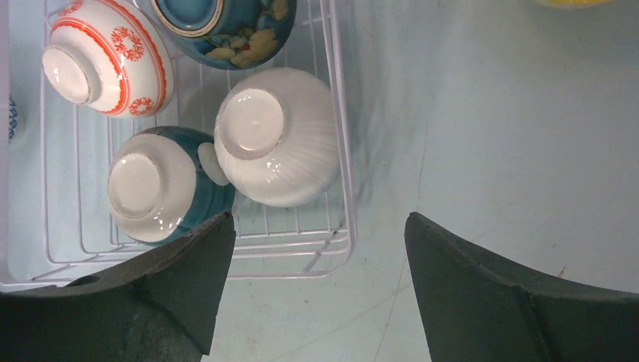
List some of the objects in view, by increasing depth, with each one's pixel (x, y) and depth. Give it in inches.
white bowl: [275, 135], 8.9 in
dark teal floral bowl: [218, 34], 9.5 in
blue and white cup: [163, 182], 10.1 in
white bowl: [106, 56], 10.4 in
white wire dish rack: [57, 227], 16.1 in
blue and white cup: [16, 127], 16.5 in

